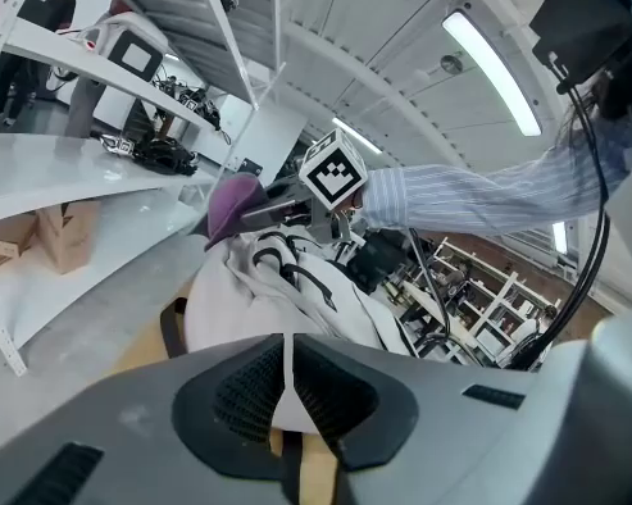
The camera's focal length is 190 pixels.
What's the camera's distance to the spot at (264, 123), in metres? Its depth is about 4.612 m.
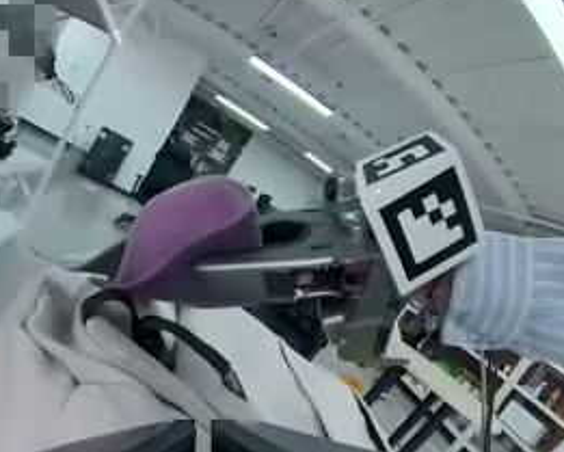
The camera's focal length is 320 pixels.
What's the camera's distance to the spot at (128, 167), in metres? Its depth is about 4.996 m.
